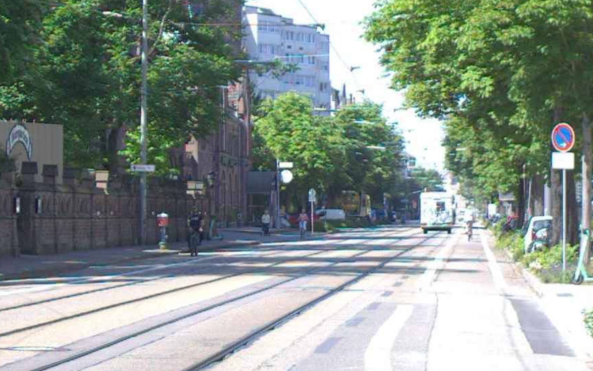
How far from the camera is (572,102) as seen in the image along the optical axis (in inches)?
2319

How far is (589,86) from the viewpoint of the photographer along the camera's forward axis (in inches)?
1995

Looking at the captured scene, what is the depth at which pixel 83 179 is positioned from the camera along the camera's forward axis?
3100 inches

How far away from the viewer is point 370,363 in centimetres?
2254

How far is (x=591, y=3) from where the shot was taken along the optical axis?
49.0m

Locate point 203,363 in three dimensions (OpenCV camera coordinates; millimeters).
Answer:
(-893, 1706, 22508)

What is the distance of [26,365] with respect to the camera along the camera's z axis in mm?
22083

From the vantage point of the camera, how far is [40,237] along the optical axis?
229 ft

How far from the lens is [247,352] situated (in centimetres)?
2438

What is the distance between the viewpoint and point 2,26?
69.4 metres

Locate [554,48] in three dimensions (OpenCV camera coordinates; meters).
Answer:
(5.50, -2.90, 50.17)

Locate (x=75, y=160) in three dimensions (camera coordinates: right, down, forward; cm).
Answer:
(-730, -83, 7696)
